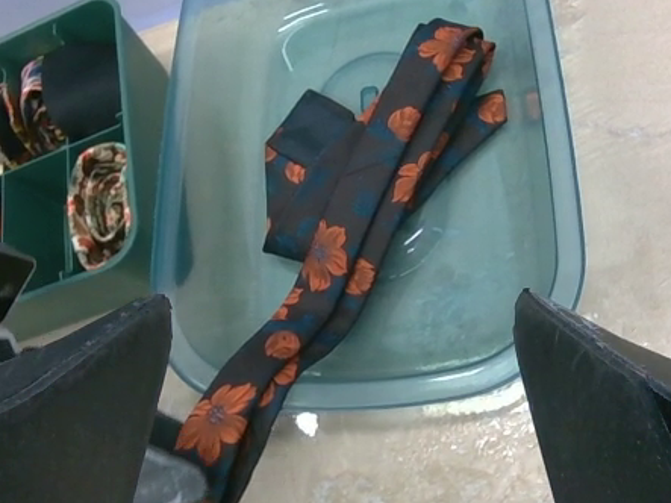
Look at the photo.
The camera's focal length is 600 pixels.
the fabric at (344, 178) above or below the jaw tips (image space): above
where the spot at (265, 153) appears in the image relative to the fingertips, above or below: above
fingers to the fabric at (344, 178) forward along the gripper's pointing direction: 19.1 centimeters
